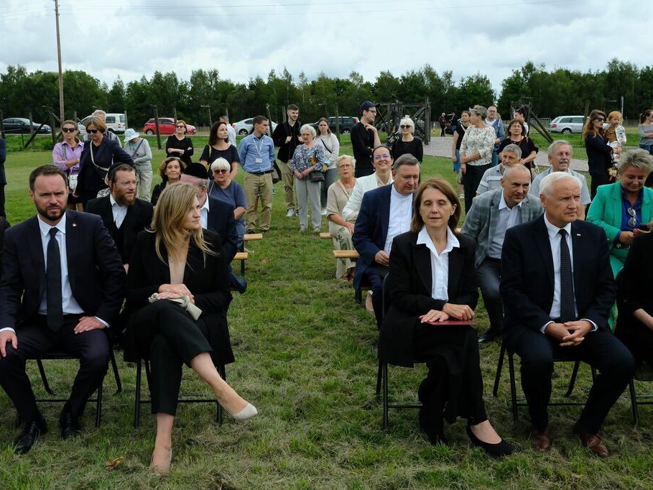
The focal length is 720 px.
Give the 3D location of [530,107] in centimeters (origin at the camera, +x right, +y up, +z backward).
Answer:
(736, 497, -2651)

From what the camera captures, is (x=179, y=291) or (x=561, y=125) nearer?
(x=179, y=291)

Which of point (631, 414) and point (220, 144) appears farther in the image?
point (220, 144)

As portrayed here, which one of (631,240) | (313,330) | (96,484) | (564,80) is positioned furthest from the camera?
(564,80)

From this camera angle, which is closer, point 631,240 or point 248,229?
point 631,240

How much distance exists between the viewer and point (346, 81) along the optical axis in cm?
6784

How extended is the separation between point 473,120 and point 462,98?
52135mm

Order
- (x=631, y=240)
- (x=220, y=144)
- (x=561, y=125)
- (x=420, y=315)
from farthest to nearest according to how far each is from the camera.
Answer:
(x=561, y=125), (x=220, y=144), (x=631, y=240), (x=420, y=315)

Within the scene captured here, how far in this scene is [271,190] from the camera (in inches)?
457

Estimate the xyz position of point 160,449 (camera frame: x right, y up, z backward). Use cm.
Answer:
(-93, -115, -402)

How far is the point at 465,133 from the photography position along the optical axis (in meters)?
11.1

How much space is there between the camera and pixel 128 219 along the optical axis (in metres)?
6.15

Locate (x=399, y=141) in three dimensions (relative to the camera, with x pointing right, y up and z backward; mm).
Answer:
(1079, 1548, -10868)

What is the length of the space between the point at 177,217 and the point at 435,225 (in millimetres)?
1619

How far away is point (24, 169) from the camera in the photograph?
24882 mm

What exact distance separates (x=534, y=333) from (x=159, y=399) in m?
2.28

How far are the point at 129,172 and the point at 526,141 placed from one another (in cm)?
629

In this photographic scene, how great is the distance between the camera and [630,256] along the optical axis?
4657 mm

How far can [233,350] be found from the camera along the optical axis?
20.1 feet

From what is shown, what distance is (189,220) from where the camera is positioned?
178 inches

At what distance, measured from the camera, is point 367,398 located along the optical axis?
5.00m

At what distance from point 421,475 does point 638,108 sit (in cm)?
5863

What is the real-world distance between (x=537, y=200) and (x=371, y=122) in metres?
5.59
